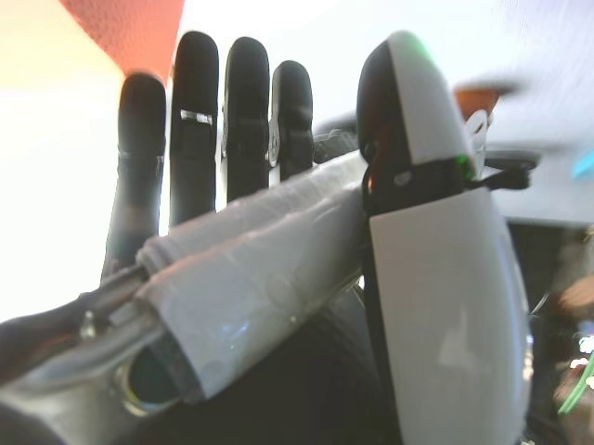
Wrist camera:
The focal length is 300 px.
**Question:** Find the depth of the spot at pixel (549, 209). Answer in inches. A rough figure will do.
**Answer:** about 21 in

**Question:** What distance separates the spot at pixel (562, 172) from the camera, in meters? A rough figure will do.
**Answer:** about 0.37 m

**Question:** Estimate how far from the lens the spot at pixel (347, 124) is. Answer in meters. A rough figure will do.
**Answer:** about 0.34 m

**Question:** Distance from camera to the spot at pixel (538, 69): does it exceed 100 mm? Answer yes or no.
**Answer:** yes

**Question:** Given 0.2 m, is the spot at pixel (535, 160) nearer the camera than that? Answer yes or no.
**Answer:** no

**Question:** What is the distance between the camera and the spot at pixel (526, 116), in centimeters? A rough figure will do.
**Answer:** about 26 cm

